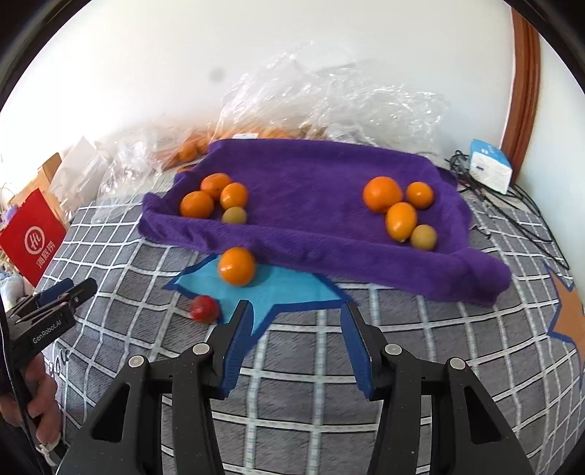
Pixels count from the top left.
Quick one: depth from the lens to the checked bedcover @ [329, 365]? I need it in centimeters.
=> Its depth is about 14.0 centimeters.
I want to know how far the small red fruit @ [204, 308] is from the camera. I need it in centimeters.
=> Roughly 15.8 centimeters from the viewpoint.
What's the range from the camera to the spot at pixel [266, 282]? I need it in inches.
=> Close to 7.6 inches.
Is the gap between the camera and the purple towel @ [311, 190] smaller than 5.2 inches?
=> No.
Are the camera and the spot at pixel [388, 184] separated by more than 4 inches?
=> Yes.
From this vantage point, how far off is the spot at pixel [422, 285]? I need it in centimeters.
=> Close to 16.7 centimeters.
